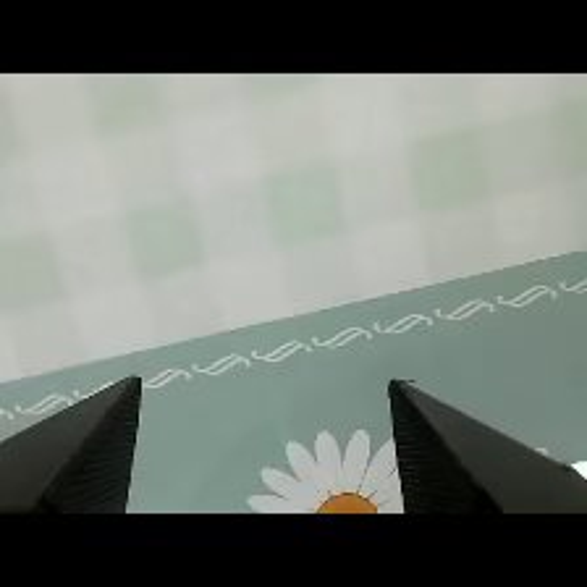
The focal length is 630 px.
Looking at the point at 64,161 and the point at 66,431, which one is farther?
the point at 64,161

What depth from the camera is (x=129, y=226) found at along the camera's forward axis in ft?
1.083

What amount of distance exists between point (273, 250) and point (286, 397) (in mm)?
81

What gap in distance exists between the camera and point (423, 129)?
0.322 metres

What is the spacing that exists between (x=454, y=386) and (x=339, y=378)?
63 mm

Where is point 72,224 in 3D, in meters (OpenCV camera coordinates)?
(-0.106, -0.042, 0.330)

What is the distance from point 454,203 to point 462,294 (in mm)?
49

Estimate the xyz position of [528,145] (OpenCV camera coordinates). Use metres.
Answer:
(0.131, -0.082, 0.324)

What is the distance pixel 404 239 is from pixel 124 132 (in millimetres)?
155

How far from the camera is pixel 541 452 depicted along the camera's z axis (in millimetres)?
352

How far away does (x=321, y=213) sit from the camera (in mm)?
329

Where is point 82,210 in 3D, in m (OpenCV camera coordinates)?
(-0.100, -0.049, 0.329)

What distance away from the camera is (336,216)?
0.329m

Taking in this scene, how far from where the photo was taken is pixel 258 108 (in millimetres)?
321

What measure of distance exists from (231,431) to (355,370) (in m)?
0.076

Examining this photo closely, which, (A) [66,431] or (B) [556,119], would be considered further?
(B) [556,119]

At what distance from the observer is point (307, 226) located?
33.0 centimetres

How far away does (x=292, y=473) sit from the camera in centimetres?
35.3

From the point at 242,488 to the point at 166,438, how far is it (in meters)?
0.051

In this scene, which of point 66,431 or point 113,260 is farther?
point 113,260

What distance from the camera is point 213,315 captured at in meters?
0.338
